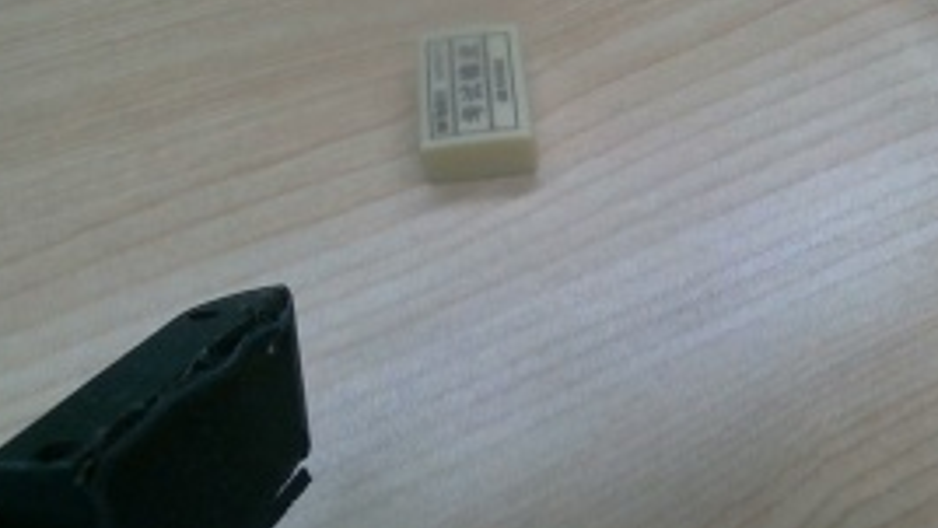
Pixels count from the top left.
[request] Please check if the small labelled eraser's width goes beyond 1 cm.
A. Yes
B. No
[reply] A
